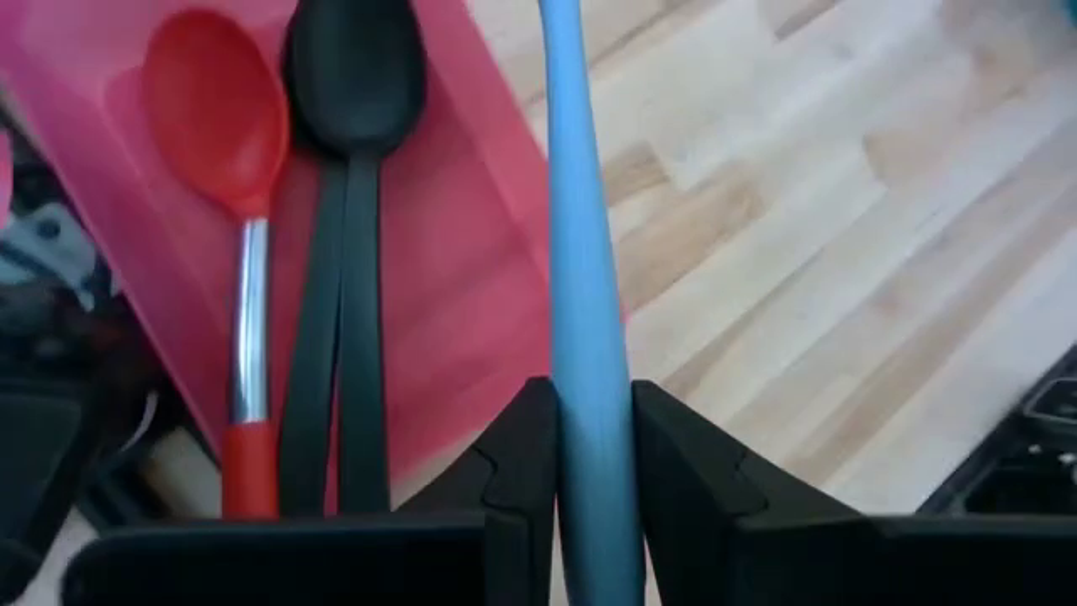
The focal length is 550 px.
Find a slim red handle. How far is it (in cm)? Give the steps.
Position in the image: (253, 436)
Edges: (222, 470), (275, 470)
Size in the image = 275 - 222 = 53 px
Physical size ≈ 2.0 cm
Distance = focal length × physical size / size in the image = 550 × 2.0 / 53 = 20.8 cm
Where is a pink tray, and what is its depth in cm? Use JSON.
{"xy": [465, 303], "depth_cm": 31.6}
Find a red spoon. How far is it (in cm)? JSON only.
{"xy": [211, 85], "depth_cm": 27.4}
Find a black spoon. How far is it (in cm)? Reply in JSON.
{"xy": [357, 59], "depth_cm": 27.6}
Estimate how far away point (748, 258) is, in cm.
35.9
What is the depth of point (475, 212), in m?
0.32
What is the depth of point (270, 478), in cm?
21.6
